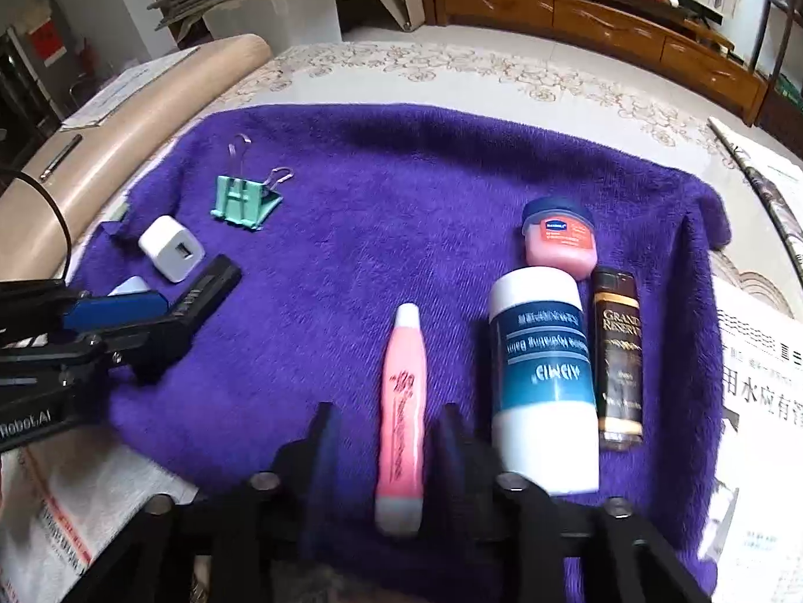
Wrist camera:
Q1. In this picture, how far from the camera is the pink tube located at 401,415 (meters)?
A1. 0.120 meters

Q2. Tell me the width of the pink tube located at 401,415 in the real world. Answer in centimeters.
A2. 1.5 centimeters

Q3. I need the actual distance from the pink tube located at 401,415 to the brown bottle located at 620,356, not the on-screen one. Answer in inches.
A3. 3.5 inches

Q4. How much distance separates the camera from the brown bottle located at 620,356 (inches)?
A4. 4.7 inches

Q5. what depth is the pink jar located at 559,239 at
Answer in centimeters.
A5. 13.8 centimeters

